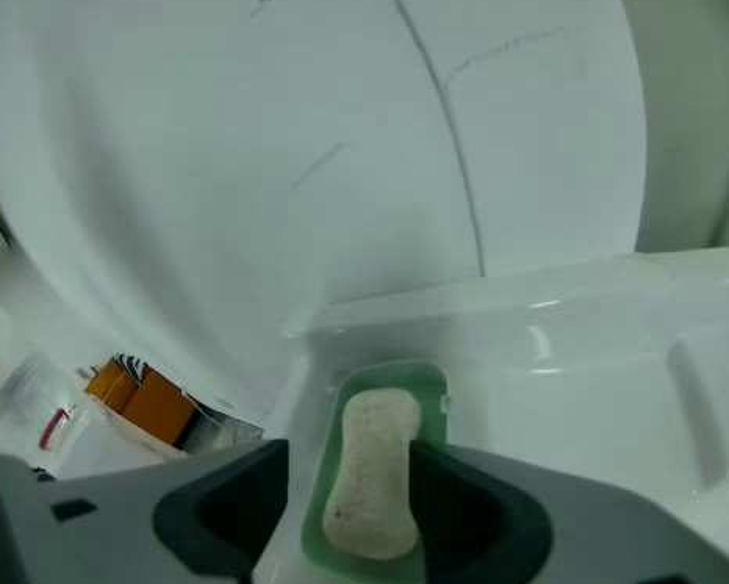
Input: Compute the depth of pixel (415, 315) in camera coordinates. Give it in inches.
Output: Around 5.8 inches.
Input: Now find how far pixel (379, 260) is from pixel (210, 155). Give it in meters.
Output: Around 0.140 meters.
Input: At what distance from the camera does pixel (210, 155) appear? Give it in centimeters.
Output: Around 13.6 centimeters.
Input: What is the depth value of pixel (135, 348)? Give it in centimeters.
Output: Around 90.2 centimeters.
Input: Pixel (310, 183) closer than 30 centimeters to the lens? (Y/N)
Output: Y.
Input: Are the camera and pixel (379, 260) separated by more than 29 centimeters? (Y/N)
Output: N.
